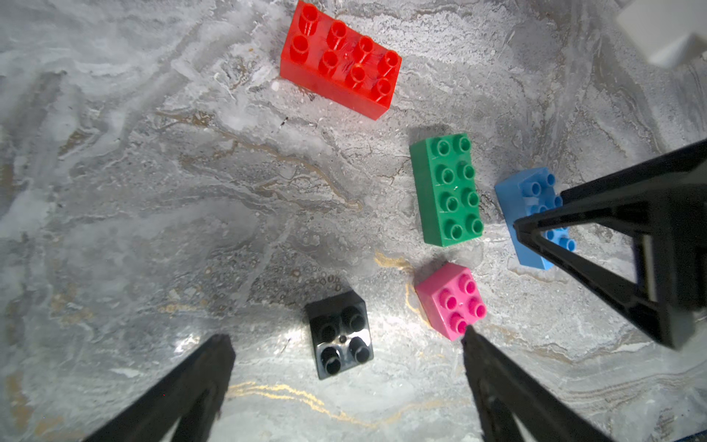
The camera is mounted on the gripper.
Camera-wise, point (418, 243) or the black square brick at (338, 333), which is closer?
black square brick at (338, 333)
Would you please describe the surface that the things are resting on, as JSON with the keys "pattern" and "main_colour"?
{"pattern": "marbled", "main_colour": "grey"}
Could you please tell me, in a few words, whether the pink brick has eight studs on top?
No, it has four studs.
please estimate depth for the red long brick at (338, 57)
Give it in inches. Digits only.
5.4
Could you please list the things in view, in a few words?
Five toy bricks and some black gripper parts.
